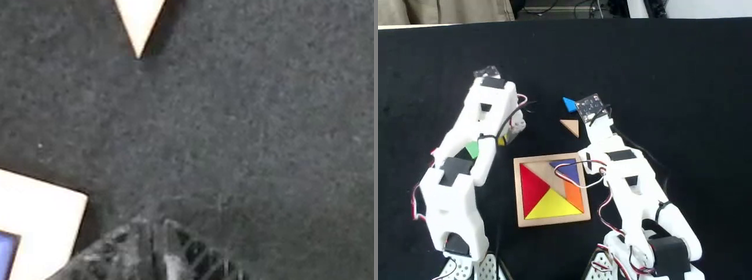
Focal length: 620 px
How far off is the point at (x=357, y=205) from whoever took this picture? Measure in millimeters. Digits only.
139
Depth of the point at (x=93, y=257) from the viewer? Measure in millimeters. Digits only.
111
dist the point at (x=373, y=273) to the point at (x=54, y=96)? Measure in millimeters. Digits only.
81
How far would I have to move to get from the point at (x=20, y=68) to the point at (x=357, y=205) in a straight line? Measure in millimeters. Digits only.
80
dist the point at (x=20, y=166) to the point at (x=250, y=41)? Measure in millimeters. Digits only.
57
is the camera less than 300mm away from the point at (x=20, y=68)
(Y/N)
Y
